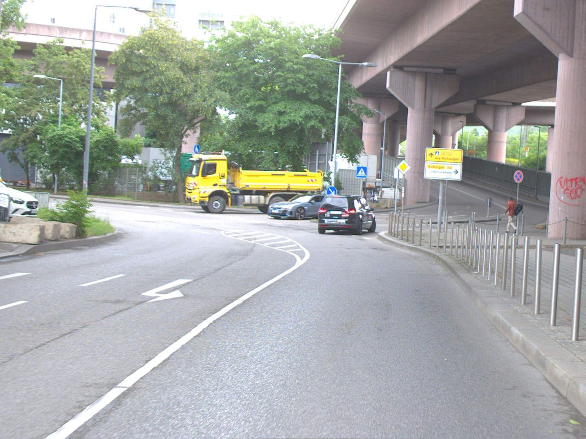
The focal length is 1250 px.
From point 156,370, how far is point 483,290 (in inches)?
416

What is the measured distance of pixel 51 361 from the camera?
11180 mm

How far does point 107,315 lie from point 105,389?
19.2 ft

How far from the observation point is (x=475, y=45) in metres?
75.3

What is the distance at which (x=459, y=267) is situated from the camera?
29635mm

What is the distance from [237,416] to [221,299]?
9770 mm

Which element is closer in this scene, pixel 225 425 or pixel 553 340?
pixel 225 425

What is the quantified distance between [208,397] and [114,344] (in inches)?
134

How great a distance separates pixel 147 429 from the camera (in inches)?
317

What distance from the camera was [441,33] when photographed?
72.8m

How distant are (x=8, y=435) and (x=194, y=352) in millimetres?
4389

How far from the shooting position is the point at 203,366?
11.1m

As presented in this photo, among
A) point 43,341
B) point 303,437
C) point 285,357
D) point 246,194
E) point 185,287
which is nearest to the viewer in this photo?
point 303,437

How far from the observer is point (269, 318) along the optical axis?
15.8m

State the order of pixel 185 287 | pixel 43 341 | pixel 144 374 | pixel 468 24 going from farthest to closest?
pixel 468 24 > pixel 185 287 > pixel 43 341 > pixel 144 374

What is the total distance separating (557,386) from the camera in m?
10.4

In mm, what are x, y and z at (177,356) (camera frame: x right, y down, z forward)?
(-1073, 1269, 11696)

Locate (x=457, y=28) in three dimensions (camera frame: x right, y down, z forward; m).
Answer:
(8.79, -10.15, 67.00)

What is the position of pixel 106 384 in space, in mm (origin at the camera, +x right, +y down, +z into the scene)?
(-1461, 1286, 9846)

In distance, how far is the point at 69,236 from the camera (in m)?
33.5

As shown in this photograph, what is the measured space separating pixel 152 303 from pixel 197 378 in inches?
285

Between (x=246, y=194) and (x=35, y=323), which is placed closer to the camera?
(x=35, y=323)

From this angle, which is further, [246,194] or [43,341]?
[246,194]
